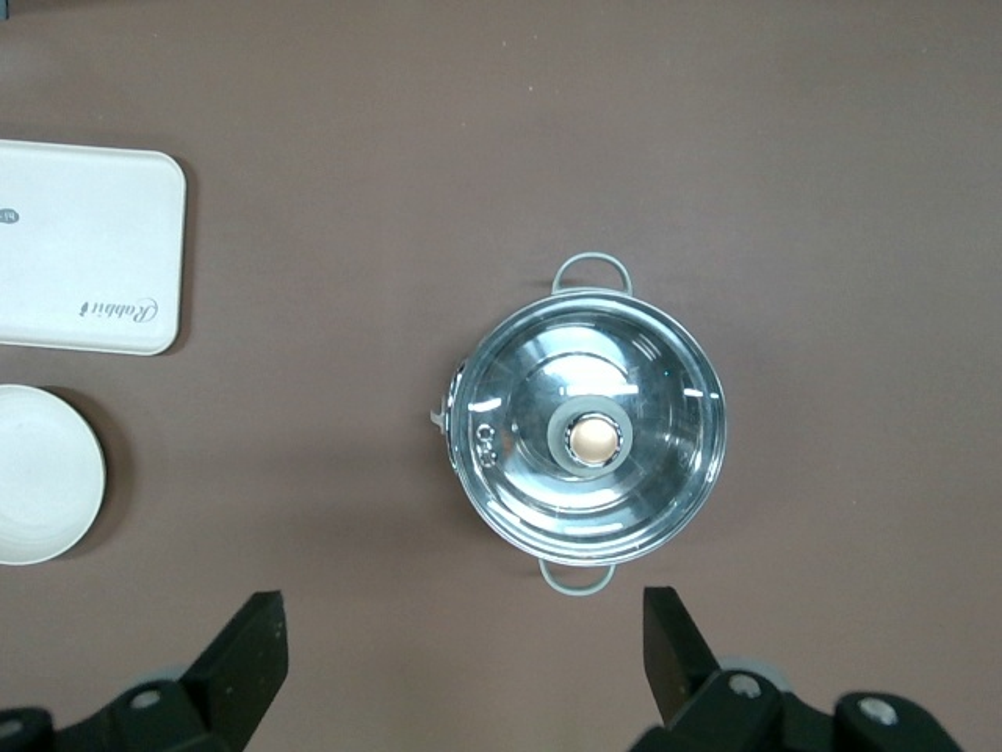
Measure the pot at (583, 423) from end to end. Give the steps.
Real size: about 24.5 cm
Endpoints: (488, 523), (687, 333)
Size in pixels = sqrt((687 - 488)^2 + (523 - 333)^2) = 275 px
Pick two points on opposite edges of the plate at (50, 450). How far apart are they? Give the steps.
Real size: about 18.0 cm
Endpoints: (52, 395), (52, 556)
Size in pixels = 556 - 395 = 161 px
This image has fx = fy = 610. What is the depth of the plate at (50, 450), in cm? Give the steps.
Distance from the camera = focal length * real size / size in pixels = 610 * 18.0 / 161 = 68.2 cm
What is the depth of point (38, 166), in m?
0.659
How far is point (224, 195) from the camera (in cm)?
66.0
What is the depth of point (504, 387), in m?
0.614
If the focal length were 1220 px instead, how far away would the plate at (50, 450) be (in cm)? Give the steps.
Distance from the camera = focal length * real size / size in pixels = 1220 * 18.0 / 161 = 136.4 cm
